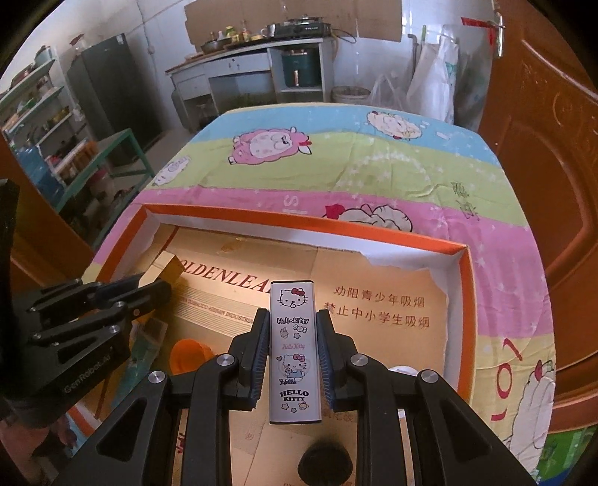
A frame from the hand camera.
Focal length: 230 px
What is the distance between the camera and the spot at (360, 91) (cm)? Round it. 134 cm.
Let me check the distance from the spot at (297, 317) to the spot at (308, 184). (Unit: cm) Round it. 15 cm.
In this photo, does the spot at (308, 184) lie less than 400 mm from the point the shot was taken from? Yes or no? Yes.
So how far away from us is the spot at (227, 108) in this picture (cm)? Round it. 151 cm.
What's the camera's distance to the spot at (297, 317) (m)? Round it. 0.12 m.
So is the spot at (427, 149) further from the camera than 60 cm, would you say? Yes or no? No.
